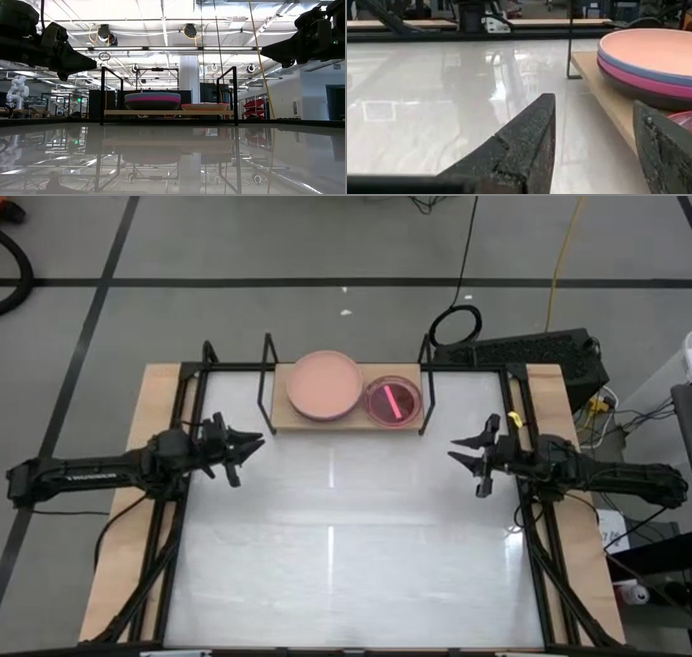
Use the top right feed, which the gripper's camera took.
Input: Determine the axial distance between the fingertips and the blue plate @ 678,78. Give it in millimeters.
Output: 226 millimeters ahead.
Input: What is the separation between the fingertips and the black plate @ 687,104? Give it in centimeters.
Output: The black plate @ 687,104 is 29.3 centimeters away.
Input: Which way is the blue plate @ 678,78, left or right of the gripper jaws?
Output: Right, judging by the image.
